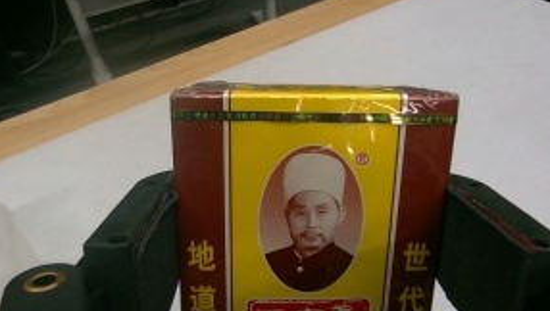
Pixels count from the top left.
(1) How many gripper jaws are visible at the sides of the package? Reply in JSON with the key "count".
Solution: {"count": 2}
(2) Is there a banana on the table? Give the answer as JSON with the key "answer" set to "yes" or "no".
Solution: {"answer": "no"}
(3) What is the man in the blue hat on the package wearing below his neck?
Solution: The man's hat is white, not blue, and he is wearing a dark, high-collared top.
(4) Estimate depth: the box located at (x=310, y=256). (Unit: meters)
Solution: 0.087 m
